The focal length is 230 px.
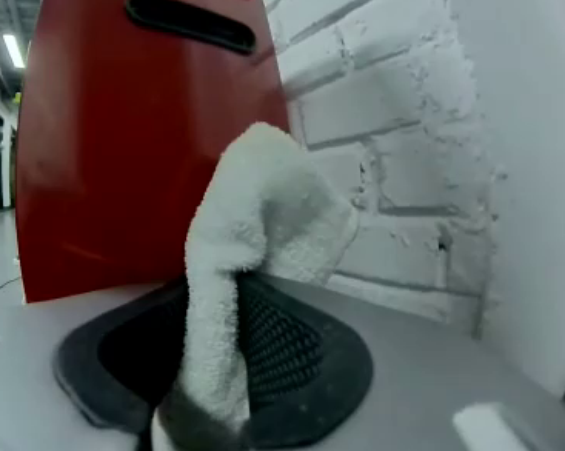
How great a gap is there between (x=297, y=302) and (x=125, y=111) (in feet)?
0.373

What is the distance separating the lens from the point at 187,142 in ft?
0.359

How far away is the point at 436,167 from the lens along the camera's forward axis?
17.0cm

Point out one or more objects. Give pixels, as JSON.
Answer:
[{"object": "cloth", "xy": [264, 203]}]

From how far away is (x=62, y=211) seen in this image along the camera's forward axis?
0.072 m

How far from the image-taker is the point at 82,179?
3.00 inches

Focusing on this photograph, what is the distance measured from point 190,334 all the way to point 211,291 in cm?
2.4

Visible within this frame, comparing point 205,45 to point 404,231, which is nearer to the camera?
point 205,45

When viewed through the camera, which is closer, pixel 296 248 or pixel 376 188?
pixel 296 248

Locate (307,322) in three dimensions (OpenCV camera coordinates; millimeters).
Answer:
(9, 32, 80)

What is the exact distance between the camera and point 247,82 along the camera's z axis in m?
0.137

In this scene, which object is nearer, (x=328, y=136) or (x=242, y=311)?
(x=242, y=311)

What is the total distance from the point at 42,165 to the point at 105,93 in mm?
45

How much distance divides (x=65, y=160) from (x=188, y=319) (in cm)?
9.1

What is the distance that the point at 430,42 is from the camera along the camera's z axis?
0.455 ft

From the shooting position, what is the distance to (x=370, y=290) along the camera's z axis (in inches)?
9.25

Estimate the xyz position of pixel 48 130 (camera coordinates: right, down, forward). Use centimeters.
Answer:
(-9.9, -3.5, 6.2)

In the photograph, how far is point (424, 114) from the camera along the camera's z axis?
0.537 ft
